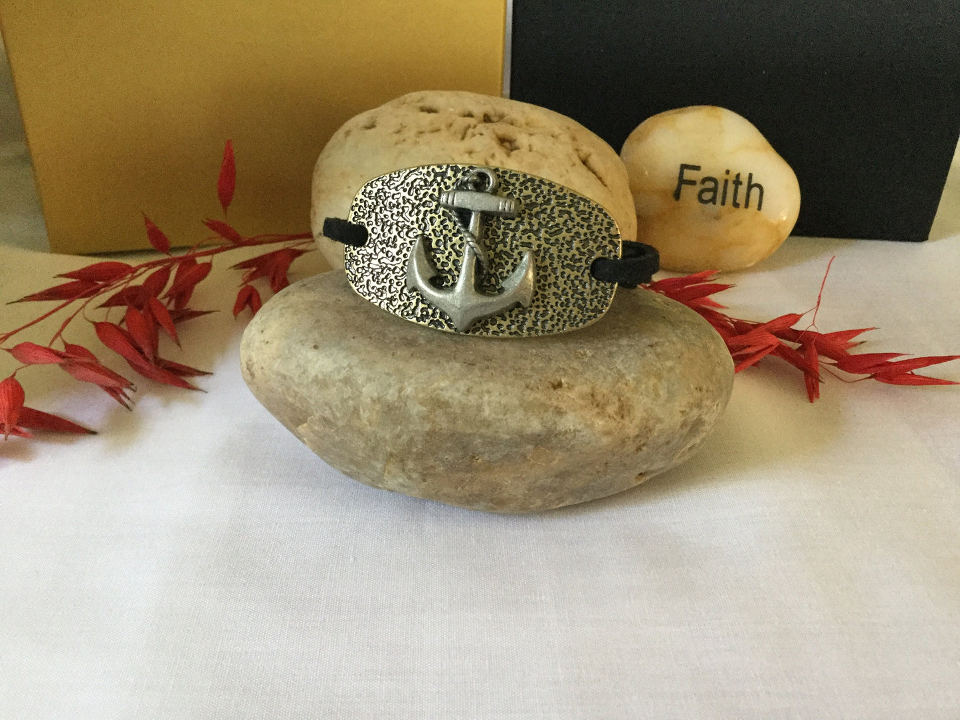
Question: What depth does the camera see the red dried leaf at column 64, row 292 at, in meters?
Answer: Close to 0.222 meters.

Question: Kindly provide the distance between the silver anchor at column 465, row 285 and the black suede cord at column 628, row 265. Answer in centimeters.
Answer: 2.6 centimeters

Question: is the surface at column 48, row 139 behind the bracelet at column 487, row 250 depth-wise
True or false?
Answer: true

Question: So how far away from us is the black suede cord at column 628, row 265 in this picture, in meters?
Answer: It's about 0.178 meters away.

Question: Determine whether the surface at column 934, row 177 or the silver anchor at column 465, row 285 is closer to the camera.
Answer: I'd say the silver anchor at column 465, row 285.

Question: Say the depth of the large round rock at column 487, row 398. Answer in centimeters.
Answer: About 17.0 centimeters from the camera.

